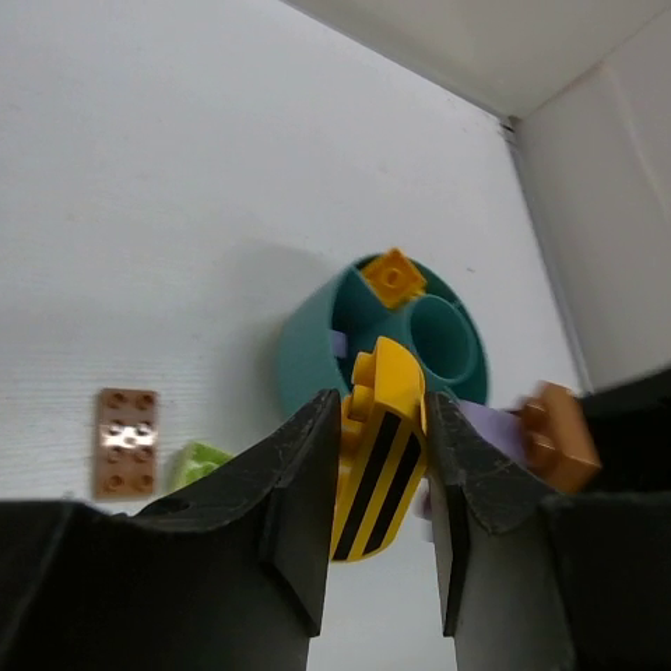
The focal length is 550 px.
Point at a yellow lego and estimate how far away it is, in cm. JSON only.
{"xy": [385, 439], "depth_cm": 13.8}
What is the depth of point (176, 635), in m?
0.050
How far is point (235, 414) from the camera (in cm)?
37.8
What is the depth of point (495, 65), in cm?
76.8
